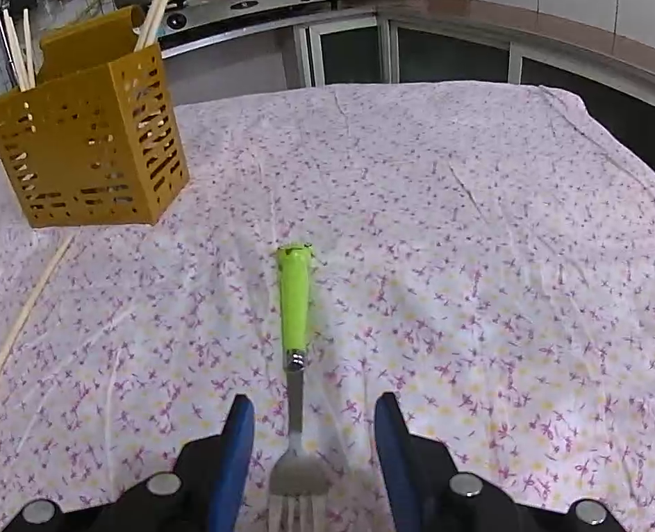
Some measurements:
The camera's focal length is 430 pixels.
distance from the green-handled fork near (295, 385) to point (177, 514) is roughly 13.0 cm
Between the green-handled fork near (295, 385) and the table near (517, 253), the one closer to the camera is the green-handled fork.
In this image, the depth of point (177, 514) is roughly 6.7 cm.
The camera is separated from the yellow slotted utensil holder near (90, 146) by 27.9 cm.
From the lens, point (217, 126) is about 45.3 cm away.
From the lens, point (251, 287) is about 25.0 cm away.
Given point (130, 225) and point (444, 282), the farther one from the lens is point (130, 225).
